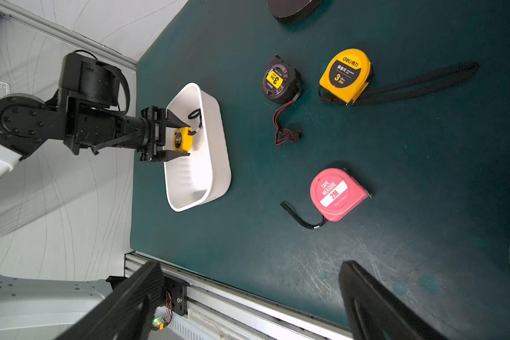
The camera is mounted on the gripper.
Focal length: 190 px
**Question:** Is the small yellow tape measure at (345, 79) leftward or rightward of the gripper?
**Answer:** Right.

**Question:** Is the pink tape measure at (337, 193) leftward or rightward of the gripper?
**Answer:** Right.

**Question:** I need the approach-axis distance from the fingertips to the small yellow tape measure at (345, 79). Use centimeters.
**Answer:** 20.9 cm.

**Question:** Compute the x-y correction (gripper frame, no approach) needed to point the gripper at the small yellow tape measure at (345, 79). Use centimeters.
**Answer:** Right by 12.9 cm, then up by 7.1 cm.

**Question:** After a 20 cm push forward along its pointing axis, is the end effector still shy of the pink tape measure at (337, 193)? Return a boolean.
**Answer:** False

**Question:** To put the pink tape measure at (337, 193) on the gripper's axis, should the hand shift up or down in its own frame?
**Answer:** Down.

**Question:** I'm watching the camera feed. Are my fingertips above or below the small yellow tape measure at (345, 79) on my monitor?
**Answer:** Below.

